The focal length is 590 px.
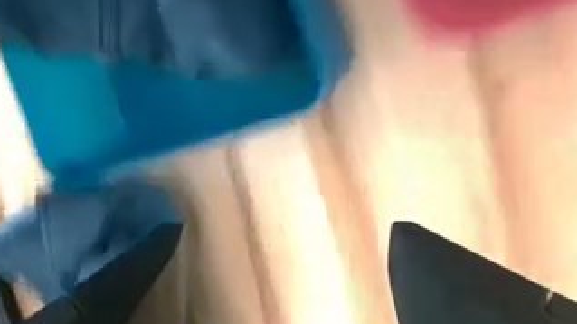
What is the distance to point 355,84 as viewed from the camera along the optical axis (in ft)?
1.014

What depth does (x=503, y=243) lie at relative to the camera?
306 mm

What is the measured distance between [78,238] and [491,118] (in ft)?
0.776

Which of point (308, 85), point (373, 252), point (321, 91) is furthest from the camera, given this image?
point (373, 252)

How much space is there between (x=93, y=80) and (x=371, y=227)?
0.631 feet

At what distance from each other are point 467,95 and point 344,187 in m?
0.082

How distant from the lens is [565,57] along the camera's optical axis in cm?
26.9

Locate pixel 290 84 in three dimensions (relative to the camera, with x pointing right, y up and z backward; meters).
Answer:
(0.000, 0.039, -0.292)

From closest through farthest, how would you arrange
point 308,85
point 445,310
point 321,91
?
1. point 445,310
2. point 321,91
3. point 308,85

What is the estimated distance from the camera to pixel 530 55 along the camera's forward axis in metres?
0.274

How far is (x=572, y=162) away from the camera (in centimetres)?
28.1

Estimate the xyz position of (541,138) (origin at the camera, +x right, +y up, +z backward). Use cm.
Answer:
(11.7, 1.1, -28.3)

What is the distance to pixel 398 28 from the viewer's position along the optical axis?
29.3 cm

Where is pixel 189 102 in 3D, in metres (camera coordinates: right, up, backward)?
(-0.059, 0.035, -0.343)

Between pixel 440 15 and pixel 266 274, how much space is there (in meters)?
0.183

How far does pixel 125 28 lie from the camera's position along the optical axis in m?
0.313

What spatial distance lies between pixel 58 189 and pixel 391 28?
209mm

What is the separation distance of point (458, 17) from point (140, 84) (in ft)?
0.625

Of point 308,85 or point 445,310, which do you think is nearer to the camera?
point 445,310

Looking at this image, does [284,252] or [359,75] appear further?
[284,252]

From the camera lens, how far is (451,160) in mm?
303

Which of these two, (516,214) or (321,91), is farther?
(516,214)

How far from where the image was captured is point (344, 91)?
1.023 feet
